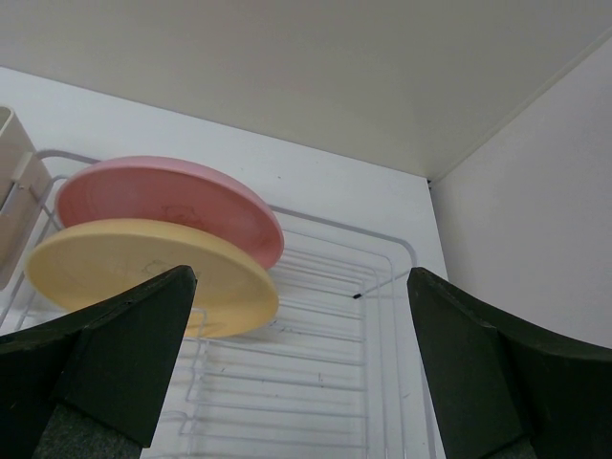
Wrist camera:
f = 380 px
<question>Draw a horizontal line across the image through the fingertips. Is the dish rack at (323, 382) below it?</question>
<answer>Yes</answer>
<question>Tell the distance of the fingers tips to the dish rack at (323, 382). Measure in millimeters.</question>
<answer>Around 336 millimetres</answer>
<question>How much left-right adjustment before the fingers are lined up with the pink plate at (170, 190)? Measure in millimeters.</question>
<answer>110 millimetres left</answer>
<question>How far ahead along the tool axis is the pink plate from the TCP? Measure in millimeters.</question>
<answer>Around 133 millimetres</answer>
